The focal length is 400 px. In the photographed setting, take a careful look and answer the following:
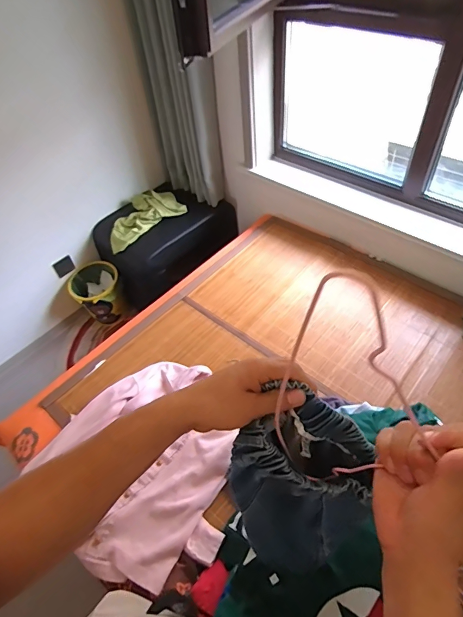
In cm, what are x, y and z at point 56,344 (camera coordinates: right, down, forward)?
(-86.2, 17.8, 195.8)

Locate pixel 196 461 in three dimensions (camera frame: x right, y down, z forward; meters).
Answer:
(-0.091, 0.405, 1.051)

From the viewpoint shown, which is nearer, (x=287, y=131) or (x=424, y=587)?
(x=424, y=587)

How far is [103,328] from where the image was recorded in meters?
2.00

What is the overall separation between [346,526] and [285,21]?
167.9 centimetres

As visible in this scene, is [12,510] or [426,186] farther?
[426,186]

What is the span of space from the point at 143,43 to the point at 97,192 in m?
0.77

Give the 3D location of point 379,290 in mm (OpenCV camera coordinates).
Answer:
(528, -65, 1420)

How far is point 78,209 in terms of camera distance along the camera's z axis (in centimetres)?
175.5

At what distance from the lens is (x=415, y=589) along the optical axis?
315mm

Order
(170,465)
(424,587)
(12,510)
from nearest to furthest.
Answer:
(424,587)
(12,510)
(170,465)

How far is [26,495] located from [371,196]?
1.66 metres

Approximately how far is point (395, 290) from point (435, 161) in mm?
475

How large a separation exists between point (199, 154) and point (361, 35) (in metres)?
0.83

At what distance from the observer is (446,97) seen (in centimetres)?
127.1

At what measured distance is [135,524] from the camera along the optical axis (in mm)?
976

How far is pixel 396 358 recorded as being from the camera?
1262 millimetres

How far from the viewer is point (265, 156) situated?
179.0 centimetres

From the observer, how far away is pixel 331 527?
1.795 ft

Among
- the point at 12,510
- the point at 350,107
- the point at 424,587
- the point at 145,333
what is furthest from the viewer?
the point at 350,107

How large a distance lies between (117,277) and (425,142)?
1.35m

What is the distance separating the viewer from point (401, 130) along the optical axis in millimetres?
1703
